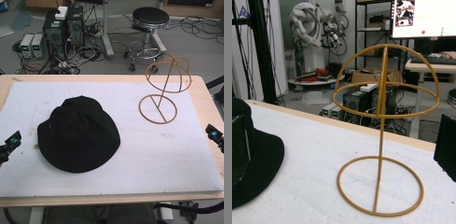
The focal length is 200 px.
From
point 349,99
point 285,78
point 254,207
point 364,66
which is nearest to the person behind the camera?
point 254,207

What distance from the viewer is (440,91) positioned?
188.5 centimetres

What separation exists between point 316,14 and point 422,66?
228.0cm

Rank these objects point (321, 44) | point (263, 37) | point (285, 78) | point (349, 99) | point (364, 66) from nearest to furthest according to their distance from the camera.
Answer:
point (263, 37)
point (349, 99)
point (285, 78)
point (321, 44)
point (364, 66)

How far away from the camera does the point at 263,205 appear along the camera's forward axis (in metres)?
0.341

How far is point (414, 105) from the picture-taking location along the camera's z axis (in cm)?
257.8

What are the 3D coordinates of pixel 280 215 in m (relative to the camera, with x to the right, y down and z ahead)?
(-0.105, 0.172, 0.327)

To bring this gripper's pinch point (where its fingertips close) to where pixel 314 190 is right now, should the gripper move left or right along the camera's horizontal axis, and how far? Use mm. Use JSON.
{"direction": "left", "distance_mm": 51}

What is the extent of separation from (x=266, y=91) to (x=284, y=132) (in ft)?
3.857

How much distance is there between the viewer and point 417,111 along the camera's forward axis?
1.933m

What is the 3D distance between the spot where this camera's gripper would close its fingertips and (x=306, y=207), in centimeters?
28.6

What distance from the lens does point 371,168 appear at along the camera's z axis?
0.441 meters

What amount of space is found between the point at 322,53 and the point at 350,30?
25.52 inches

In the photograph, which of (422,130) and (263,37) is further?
(422,130)

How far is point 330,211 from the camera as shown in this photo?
0.338 m

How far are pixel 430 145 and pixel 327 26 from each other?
10.210ft

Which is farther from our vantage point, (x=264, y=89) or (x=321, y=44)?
(x=321, y=44)

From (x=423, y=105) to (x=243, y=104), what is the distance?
7.605ft

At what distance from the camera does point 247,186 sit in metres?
0.356

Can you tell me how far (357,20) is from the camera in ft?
11.207

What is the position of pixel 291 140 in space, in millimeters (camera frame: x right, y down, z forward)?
(-146, 78, 545)

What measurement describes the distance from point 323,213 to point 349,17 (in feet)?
11.790

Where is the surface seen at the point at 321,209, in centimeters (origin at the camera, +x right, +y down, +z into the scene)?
(-3.9, 16.5, 34.1)

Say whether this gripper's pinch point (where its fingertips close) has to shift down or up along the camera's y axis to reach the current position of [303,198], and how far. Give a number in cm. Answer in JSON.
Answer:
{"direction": "down", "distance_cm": 15.0}

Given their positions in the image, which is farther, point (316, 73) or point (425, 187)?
point (316, 73)

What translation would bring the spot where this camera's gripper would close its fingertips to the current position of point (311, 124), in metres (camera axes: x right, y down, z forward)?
(-0.098, 0.033, 0.519)

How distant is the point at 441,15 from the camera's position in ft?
5.163
